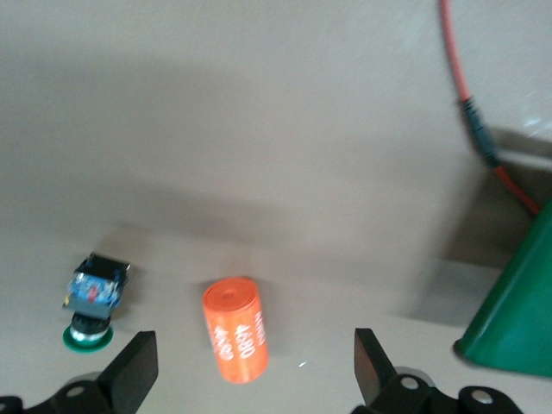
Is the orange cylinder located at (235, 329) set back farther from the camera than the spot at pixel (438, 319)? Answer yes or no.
no
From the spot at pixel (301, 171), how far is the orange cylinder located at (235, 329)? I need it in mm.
135mm
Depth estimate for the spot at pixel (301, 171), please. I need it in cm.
25.5cm
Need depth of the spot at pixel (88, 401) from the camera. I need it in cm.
9.8cm
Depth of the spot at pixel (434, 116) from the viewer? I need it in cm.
24.1cm
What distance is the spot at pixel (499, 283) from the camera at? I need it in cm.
23.9cm
